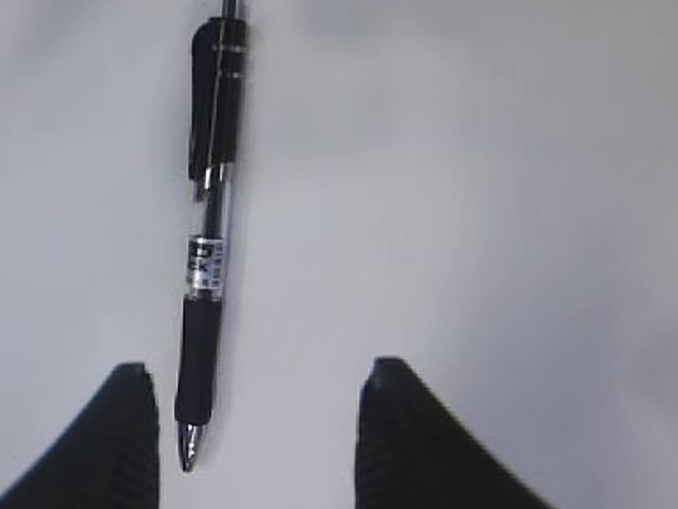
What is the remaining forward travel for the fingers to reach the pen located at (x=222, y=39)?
The pen located at (x=222, y=39): 154 millimeters.

